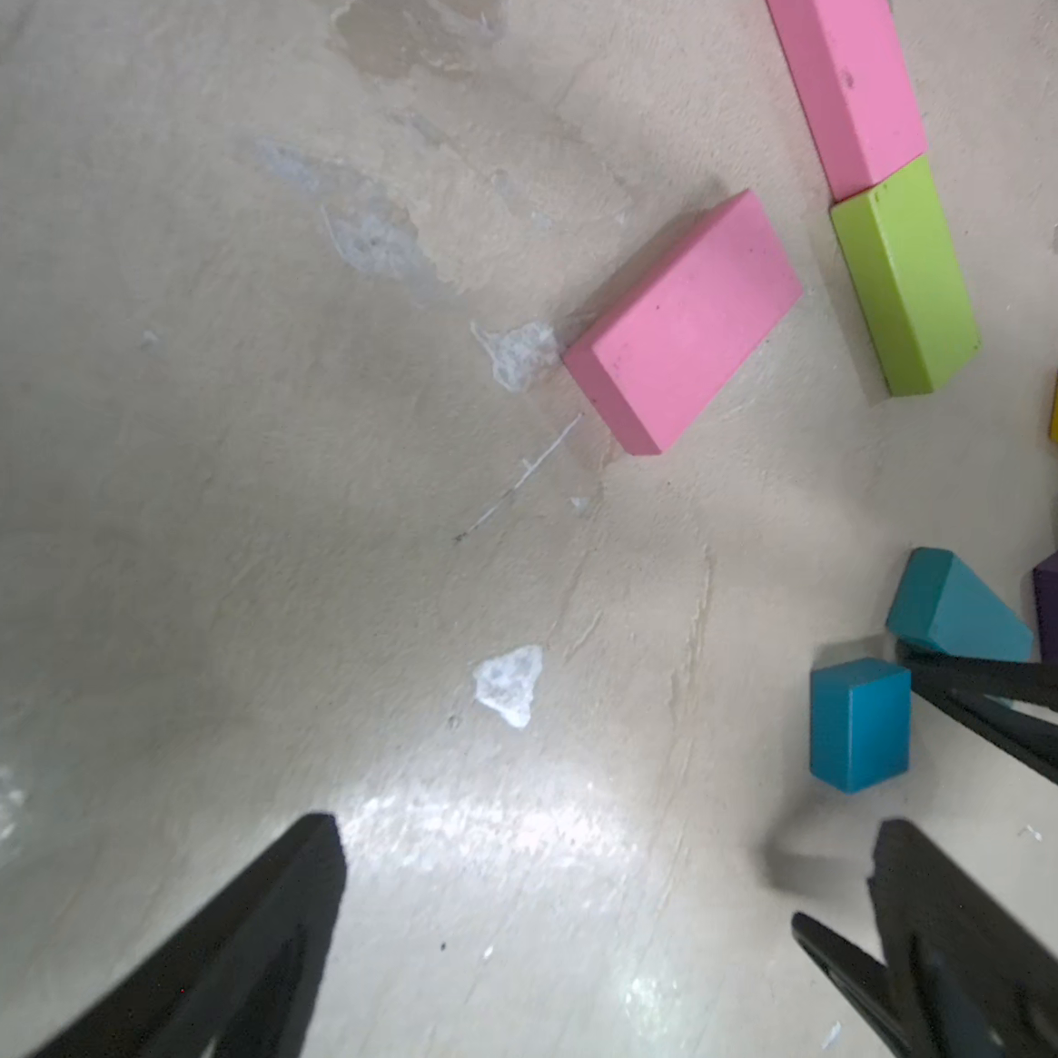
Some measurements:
the lime green block at (893, 231) width across:
3.1 centimeters.
est. length of the pink block at (669, 344):
6.1 centimeters.
the lime green block at (893, 231) long side:
5.7 centimeters.
the pink block at (669, 344) aperture needed:
2.9 centimeters.
the teal block at (947, 613) distance from viewpoint:
19.2 centimeters.
line length the lime green block at (893, 231) to the pink block at (669, 344):
8.4 centimeters.
